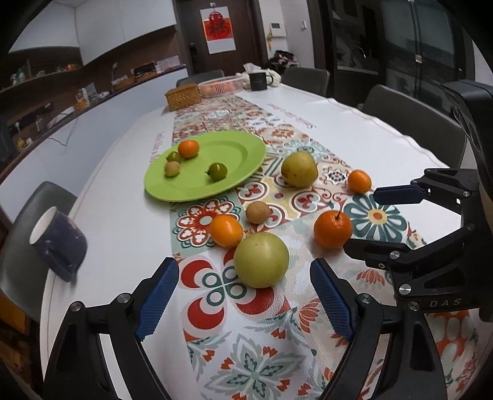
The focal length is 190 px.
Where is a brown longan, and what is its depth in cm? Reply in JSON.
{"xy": [257, 212], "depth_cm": 20.3}
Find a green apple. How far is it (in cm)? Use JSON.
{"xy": [261, 258], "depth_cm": 14.3}
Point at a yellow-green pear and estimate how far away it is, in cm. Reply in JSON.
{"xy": [299, 169], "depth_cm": 22.2}
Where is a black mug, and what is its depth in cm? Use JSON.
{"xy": [258, 82], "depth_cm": 75.7}
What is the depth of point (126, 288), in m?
0.176
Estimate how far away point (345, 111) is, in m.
0.484
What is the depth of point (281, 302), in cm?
15.1
